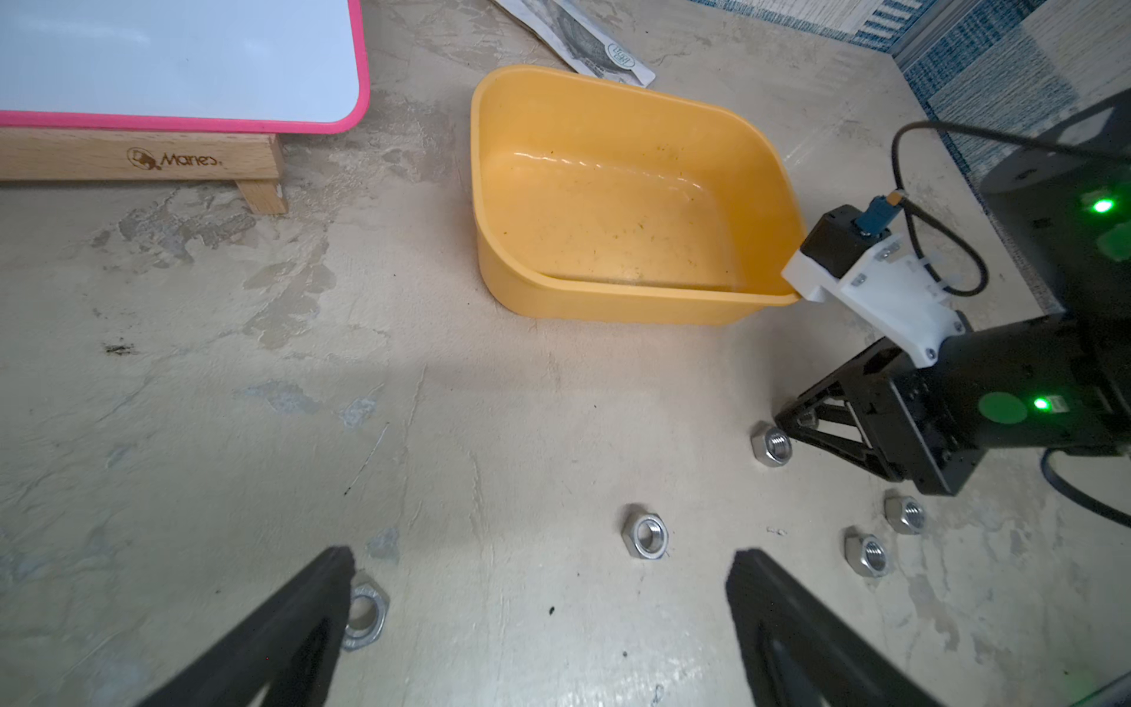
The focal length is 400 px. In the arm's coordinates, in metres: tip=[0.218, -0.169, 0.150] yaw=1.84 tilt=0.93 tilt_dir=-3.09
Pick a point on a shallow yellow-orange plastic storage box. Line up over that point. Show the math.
Shallow yellow-orange plastic storage box: pixel (638, 217)
Going straight down, the gripper lands at: (478, 551)
Gap right in the picture ≈ 0.112 m
Gap up in the picture ≈ 0.235 m
Picture right, in the arm's axes = (cos(yaw), sin(yaw)) = (cos(1.84), sin(1.84)) = (-0.266, 0.964)
Picture up, in the arm's axes = (-sin(yaw), cos(yaw)) = (-0.964, -0.266)
Move = gap right · picture right + gap up · picture up = 0.112 · (-0.266, 0.964) + 0.235 · (-0.964, -0.266) = (-0.256, 0.045) m
New position = tip + move = (0.218, -0.169) + (-0.256, 0.045) = (-0.038, -0.124) m
Distance to move = √((-0.256)² + 0.045²) = 0.260 m
Already lined up (within 0.02 m)? 0.260 ≥ 0.02, so no
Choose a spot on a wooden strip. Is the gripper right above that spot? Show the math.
Wooden strip: pixel (241, 153)
Going straight down, the gripper lands at: (478, 551)
Gap right in the picture ≈ -0.140 m
Gap up in the picture ≈ 0.172 m
Picture right, in the arm's axes = (cos(yaw), sin(yaw)) = (cos(1.84), sin(1.84)) = (-0.266, 0.964)
Picture up, in the arm's axes = (-sin(yaw), cos(yaw)) = (-0.964, -0.266)
Move = gap right · picture right + gap up · picture up = -0.140 · (-0.266, 0.964) + 0.172 · (-0.964, -0.266) = (-0.129, -0.181) m
New position = tip + move = (0.218, -0.169) + (-0.129, -0.181) = (0.089, -0.350) m
Distance to move = √((-0.129)² + (-0.181)²) = 0.222 m
Lined up (within 0.02 m)? 0.222 ≥ 0.02, so no
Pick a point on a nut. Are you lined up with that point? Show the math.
Nut: pixel (905, 514)
Going straight down, the gripper lands at: (478, 551)
Gap right in the picture ≈ 0.309 m
Gap up in the picture ≈ 0.022 m
Picture right, in the arm's axes = (cos(yaw), sin(yaw)) = (cos(1.84), sin(1.84)) = (-0.266, 0.964)
Picture up, in the arm's axes = (-sin(yaw), cos(yaw)) = (-0.964, -0.266)
Move = gap right · picture right + gap up · picture up = 0.309 · (-0.266, 0.964) + 0.022 · (-0.964, -0.266) = (-0.103, 0.292) m
New position = tip + move = (0.218, -0.169) + (-0.103, 0.292) = (0.115, 0.123) m
Distance to move = √((-0.103)² + 0.292²) = 0.310 m
Lined up (within 0.02 m)? 0.310 ≥ 0.02, so no
